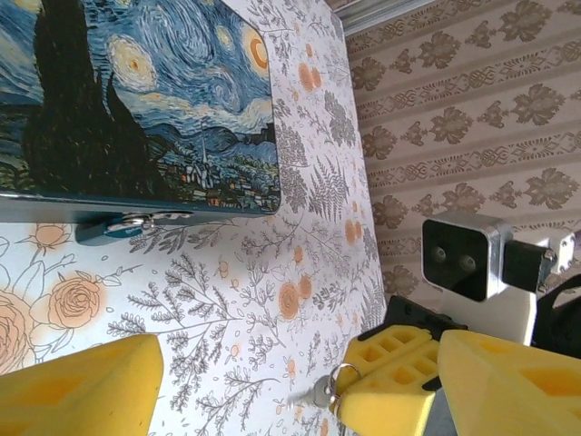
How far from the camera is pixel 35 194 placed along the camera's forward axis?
0.110 meters

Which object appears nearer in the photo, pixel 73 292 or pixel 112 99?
pixel 112 99

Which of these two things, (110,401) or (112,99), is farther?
(112,99)

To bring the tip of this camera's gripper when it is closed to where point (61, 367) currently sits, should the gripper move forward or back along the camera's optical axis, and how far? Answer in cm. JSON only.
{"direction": "back", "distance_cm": 2.1}

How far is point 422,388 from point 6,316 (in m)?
0.189

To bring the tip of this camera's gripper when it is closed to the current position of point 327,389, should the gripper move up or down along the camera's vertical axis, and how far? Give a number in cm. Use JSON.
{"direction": "down", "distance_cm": 4.2}

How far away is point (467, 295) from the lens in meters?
0.189

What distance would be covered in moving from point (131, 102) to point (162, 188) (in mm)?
37

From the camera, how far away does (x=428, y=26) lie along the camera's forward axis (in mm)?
654

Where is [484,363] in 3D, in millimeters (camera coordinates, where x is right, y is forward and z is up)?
(40, 73, -30)

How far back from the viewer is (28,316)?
0.167 meters

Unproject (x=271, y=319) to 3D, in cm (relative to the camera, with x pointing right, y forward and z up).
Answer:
(-2.1, 34.3, -9.8)

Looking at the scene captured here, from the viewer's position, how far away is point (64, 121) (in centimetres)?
12.0

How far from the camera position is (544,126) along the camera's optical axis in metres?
0.580

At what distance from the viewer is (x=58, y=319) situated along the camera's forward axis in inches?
7.03

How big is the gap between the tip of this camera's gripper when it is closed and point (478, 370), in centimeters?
4.2

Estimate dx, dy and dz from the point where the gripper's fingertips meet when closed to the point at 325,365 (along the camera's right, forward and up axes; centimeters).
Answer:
(3.7, 33.4, -14.4)

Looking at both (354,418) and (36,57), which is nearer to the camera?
(36,57)

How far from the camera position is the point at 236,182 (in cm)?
20.1

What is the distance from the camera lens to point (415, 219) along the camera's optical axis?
687 mm

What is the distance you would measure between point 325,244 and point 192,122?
322 millimetres

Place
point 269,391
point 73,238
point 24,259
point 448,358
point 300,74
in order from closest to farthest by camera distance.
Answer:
1. point 448,358
2. point 24,259
3. point 73,238
4. point 269,391
5. point 300,74

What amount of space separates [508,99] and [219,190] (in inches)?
24.13

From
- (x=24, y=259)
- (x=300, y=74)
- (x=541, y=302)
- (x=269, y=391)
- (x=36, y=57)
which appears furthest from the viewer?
(x=300, y=74)

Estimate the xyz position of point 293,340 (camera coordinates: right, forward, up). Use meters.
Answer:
(0.000, 0.373, -0.128)

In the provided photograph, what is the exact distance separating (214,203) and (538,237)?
16.8cm

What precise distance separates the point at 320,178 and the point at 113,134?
0.369 metres
